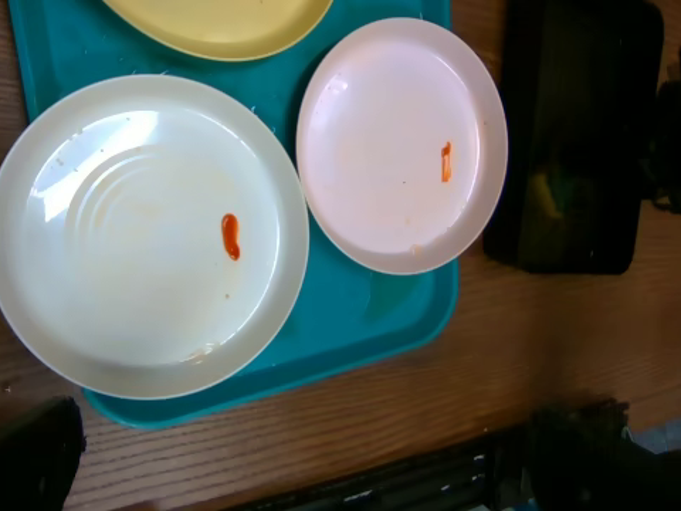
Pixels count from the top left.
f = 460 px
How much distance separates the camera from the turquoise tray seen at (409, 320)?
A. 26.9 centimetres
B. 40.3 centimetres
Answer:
B
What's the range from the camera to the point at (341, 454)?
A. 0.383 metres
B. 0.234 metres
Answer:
A
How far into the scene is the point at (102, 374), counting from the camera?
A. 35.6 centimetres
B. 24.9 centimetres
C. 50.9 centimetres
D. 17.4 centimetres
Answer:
B
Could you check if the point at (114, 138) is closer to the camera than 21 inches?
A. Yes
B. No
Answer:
A
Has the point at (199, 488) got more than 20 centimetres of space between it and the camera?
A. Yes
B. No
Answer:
A
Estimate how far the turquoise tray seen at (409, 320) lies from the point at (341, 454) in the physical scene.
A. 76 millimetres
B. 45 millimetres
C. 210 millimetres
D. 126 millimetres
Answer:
D
